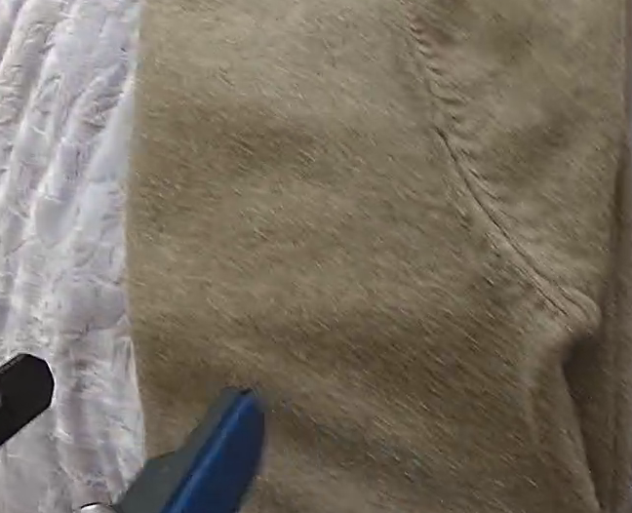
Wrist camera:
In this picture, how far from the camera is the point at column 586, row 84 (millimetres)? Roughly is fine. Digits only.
167
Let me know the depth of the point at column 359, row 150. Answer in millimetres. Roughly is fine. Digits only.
213
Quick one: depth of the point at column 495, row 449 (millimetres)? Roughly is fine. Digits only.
177
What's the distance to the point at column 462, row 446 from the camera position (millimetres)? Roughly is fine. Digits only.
183
